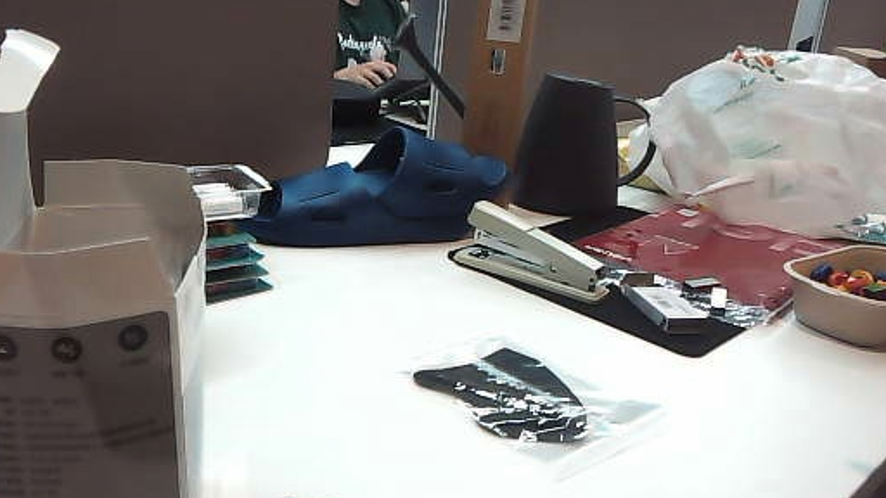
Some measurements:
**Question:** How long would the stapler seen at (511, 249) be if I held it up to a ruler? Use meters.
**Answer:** 0.14 m

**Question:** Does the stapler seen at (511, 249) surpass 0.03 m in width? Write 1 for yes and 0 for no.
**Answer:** 1

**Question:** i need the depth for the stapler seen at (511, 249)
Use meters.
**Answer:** 0.80 m

